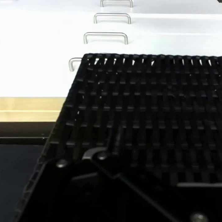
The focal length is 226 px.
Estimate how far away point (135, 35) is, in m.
0.62
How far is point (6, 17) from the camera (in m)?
0.71
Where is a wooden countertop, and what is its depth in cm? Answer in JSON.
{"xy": [6, 108], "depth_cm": 38.5}
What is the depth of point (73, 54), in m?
0.53
